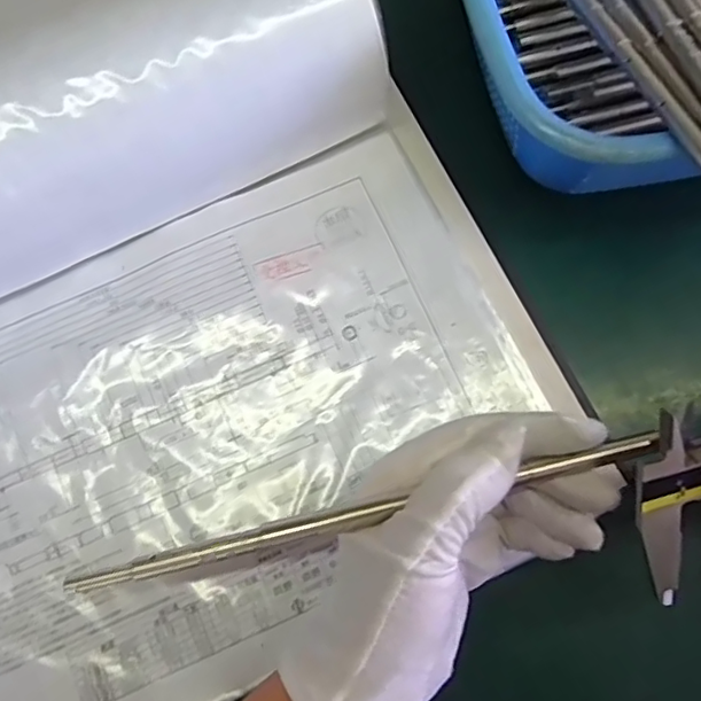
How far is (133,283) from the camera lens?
314mm

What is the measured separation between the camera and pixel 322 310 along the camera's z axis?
0.306 metres

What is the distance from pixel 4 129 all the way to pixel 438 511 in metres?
0.222

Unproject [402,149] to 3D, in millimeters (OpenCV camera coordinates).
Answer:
(26, -102, 329)

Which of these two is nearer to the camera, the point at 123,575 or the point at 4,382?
the point at 123,575

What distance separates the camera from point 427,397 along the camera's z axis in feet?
0.970

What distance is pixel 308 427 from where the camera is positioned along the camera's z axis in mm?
296

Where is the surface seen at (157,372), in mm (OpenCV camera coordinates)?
(-91, 10, 304)

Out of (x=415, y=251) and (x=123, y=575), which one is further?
(x=415, y=251)

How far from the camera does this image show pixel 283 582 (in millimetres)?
281

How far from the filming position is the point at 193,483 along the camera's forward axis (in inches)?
11.56

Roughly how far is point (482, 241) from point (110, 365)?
0.617ft

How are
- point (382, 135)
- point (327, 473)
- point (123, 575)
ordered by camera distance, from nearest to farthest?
point (123, 575), point (327, 473), point (382, 135)

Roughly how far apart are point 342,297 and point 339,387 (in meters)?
0.043

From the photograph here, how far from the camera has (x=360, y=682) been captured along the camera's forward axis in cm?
20.5

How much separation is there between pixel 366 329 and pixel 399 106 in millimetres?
122

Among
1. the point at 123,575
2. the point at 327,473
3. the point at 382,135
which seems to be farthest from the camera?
the point at 382,135

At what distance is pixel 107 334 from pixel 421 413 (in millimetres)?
152

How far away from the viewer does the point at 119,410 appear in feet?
0.986

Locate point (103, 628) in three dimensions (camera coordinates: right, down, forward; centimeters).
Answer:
(-10.7, 12.0, 27.9)

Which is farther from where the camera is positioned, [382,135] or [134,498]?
[382,135]

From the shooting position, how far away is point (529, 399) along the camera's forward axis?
292 millimetres

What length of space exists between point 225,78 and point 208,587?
0.219 metres
